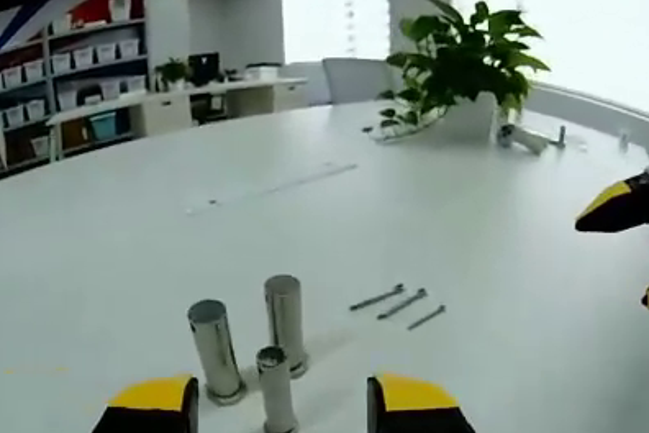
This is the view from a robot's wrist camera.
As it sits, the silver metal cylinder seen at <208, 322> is 6.4 cm tall.
